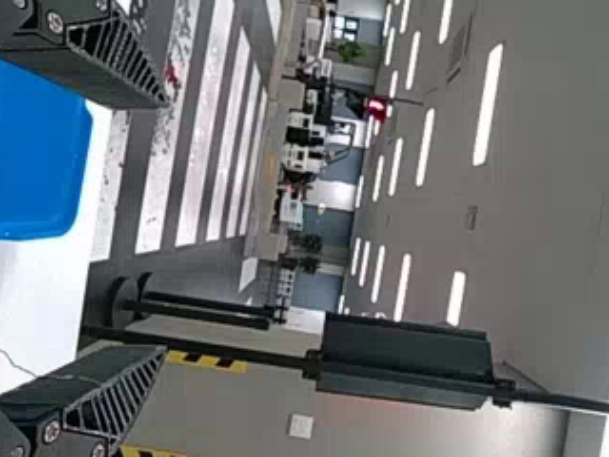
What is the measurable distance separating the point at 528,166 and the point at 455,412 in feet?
6.66

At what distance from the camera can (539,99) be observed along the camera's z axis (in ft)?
10.46

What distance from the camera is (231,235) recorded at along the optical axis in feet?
16.54

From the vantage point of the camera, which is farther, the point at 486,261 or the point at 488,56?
the point at 488,56

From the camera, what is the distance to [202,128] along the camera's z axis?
3.27 meters

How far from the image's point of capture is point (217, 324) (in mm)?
2555

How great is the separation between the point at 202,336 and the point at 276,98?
4.55 metres

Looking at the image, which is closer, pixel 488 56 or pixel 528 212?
pixel 528 212

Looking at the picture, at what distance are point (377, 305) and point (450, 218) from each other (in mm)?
2863

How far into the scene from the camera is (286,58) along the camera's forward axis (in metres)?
6.19

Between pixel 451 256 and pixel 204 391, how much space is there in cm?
317.9

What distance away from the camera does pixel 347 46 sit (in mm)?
9020

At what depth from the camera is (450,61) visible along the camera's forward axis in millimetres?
5671

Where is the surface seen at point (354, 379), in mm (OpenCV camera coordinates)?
(199, 596, 1614)

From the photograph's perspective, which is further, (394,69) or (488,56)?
(394,69)

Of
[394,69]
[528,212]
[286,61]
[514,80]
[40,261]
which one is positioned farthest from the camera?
[394,69]

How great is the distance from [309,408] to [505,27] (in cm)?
404.6

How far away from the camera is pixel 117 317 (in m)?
2.25

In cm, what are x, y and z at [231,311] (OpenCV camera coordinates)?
(-47.0, 53.5, 267.6)

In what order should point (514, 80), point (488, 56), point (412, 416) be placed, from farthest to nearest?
point (488, 56)
point (514, 80)
point (412, 416)

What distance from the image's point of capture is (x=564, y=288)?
2544 millimetres

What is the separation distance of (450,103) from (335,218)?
15.651 feet

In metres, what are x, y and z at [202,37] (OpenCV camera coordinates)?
(-0.716, -1.351, 2.907)
